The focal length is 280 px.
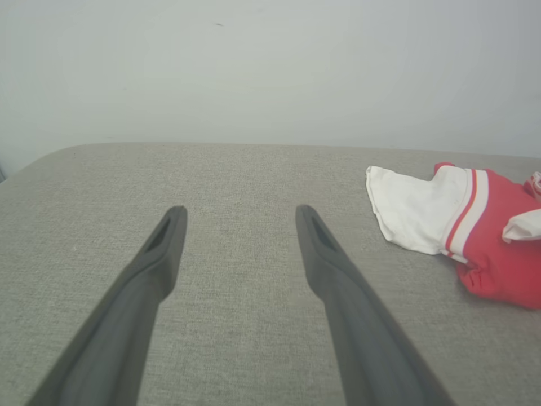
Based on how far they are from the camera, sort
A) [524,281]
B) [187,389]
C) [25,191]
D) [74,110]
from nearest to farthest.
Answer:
1. [187,389]
2. [524,281]
3. [25,191]
4. [74,110]

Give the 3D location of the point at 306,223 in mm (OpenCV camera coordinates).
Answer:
(12, 7, 96)

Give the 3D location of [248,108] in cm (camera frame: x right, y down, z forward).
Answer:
(-4.8, -20.0, 57.7)

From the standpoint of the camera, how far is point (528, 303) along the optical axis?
0.670 feet

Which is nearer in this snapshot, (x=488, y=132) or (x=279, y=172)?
(x=279, y=172)

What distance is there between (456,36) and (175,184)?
0.564 metres

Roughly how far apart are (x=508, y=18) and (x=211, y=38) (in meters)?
0.539

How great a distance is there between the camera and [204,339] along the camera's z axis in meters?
0.181

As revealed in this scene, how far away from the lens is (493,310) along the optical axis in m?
0.210

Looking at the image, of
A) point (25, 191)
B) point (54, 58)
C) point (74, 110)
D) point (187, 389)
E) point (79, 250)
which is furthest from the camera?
point (74, 110)

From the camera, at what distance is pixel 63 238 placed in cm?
24.6

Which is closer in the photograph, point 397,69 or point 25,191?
point 25,191

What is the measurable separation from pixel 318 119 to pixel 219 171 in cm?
32.1

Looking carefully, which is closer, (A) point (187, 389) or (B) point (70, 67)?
(A) point (187, 389)

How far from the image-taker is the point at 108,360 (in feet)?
0.178

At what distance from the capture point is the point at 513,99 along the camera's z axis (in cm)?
57.0

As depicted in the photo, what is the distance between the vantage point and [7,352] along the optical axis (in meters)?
0.165

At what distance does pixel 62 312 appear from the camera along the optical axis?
7.42 inches

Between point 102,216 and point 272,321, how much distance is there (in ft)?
0.660

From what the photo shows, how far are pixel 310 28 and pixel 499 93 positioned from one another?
1.336ft

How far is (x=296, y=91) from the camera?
1.829ft

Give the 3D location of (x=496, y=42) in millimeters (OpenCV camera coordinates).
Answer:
(418, -297, 509)

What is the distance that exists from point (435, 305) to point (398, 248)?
56mm
